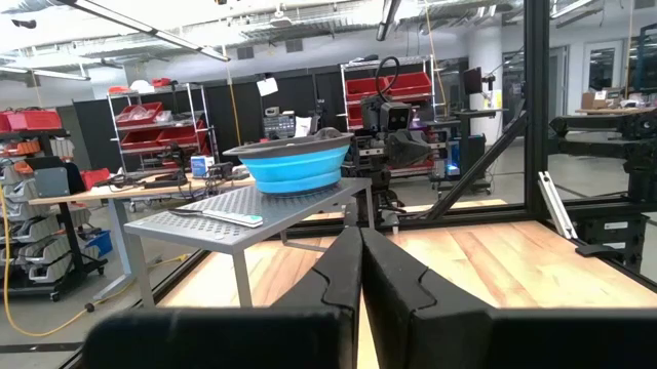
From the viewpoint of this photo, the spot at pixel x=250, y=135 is 471.9 cm away.
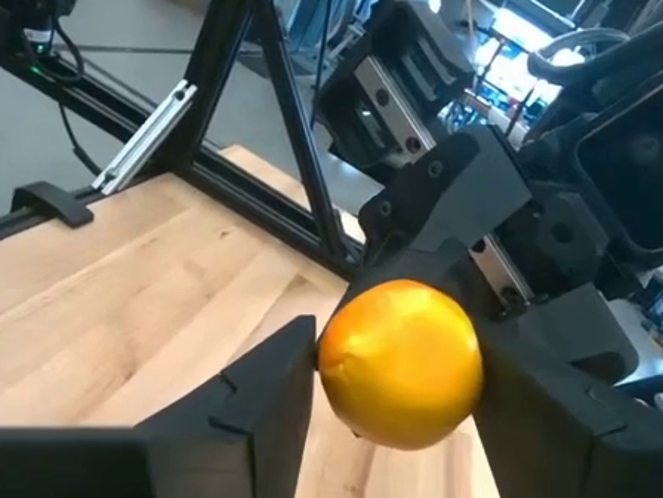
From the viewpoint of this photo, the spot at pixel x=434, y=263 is 13.4 cm away.
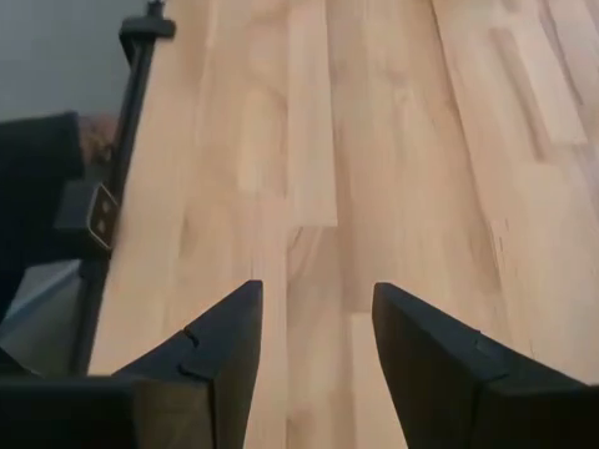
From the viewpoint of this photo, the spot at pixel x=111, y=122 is 40.4 cm away.
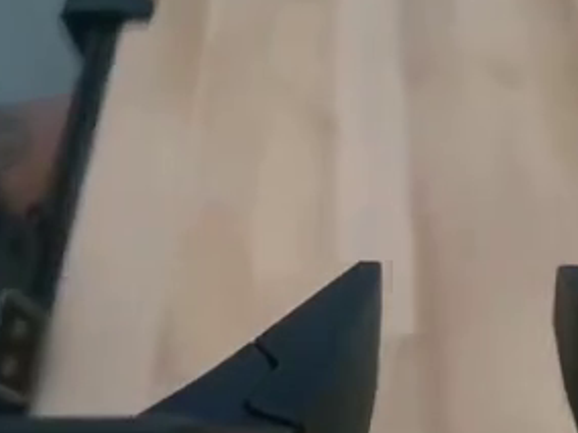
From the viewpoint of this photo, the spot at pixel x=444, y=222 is 39.4 cm away.
